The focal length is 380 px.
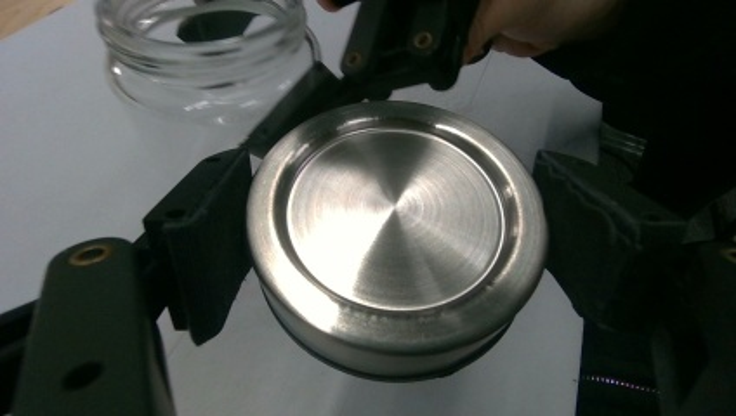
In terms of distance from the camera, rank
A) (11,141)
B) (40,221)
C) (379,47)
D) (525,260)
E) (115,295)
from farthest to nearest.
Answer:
(11,141), (40,221), (379,47), (525,260), (115,295)

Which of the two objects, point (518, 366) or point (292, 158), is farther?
point (518, 366)

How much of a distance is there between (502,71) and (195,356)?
33.3cm

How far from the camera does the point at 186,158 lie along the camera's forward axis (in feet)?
0.867

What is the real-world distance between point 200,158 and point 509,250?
23.8cm

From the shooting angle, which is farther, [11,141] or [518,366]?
[11,141]

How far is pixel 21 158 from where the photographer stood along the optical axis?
255 mm

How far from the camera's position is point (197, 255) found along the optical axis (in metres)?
0.074

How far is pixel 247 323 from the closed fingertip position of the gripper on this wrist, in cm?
13.7

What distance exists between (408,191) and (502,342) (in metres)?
0.153

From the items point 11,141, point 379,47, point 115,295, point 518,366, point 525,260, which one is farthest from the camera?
point 11,141

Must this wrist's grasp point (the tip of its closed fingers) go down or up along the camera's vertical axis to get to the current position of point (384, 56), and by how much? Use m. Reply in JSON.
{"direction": "up", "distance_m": 0.042}

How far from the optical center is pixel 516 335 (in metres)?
0.211

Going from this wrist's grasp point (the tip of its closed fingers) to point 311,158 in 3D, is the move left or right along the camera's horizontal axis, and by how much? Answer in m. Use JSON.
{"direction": "left", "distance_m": 0.019}

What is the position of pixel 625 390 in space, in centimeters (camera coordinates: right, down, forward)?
(13.4, 9.5, 19.5)

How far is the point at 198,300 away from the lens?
0.252ft

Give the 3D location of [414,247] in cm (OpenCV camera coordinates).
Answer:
(1.0, 0.9, 8.6)

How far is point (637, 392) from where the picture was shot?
0.193 metres

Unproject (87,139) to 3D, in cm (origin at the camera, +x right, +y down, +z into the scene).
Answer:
(-20.1, -4.9, 26.8)

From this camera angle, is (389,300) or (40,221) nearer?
(389,300)

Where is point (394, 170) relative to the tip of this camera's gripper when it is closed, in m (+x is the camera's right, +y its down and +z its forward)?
(0.002, -0.005, -0.011)

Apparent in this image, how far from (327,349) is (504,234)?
0.156 ft

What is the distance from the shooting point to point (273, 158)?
0.096m

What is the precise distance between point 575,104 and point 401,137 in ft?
0.969

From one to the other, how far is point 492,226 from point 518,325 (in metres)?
0.151

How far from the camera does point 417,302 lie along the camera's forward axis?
3.10 inches

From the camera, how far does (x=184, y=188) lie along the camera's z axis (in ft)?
0.274
